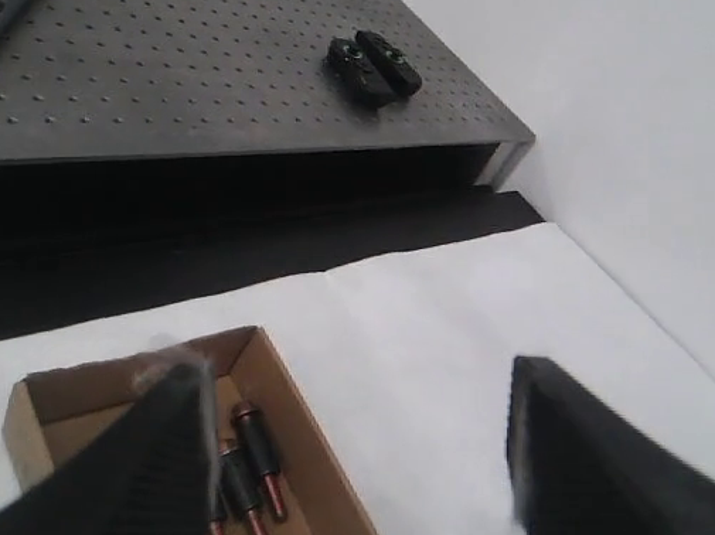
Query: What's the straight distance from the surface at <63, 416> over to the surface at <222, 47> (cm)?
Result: 36.3 centimeters.
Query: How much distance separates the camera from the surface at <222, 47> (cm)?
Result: 62.6 centimeters.
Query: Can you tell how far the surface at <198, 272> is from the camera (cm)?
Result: 52.5 centimeters.
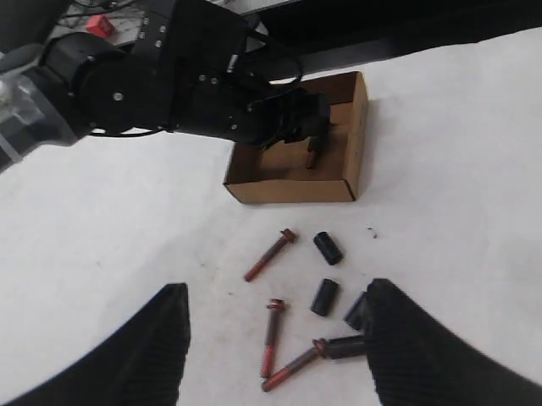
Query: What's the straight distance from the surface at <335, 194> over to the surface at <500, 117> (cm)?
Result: 19.9 centimeters.
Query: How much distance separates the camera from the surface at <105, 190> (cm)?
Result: 65.2 centimeters.
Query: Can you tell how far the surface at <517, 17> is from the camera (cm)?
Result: 52.5 centimeters.
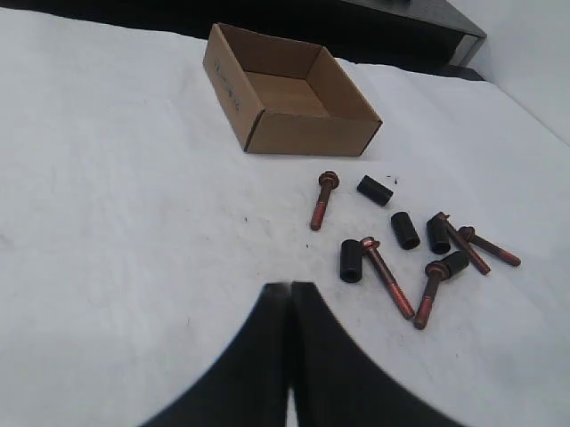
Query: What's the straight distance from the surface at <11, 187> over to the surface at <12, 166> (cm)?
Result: 1.9 centimeters.
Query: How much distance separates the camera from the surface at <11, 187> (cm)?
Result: 29.1 centimeters.
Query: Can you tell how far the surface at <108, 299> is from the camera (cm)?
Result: 26.2 centimeters.
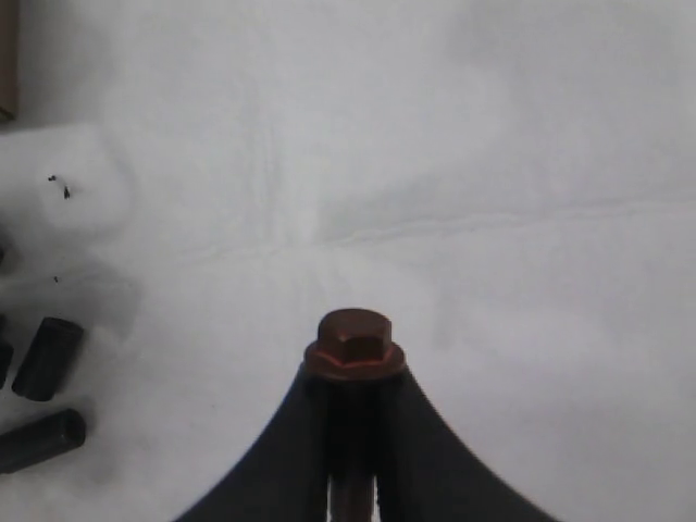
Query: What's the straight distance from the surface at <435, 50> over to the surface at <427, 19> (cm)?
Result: 1.7 centimeters.
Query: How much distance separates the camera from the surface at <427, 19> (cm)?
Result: 27.0 centimeters.
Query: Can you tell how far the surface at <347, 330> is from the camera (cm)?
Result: 9.7 centimeters.
